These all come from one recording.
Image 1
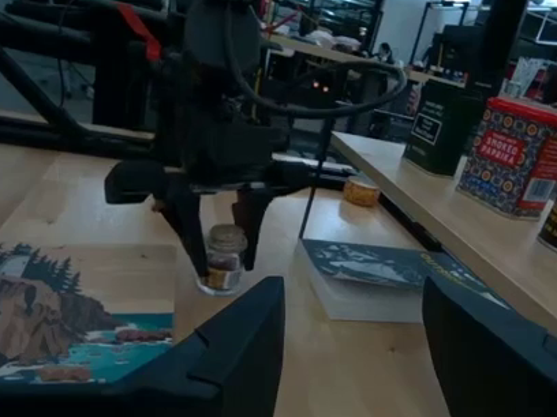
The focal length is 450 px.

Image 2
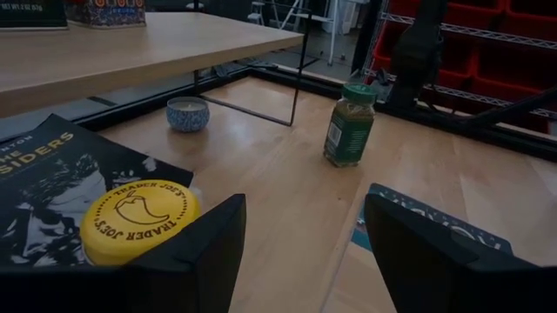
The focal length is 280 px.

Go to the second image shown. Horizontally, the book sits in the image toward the left.
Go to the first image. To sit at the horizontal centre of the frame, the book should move left.
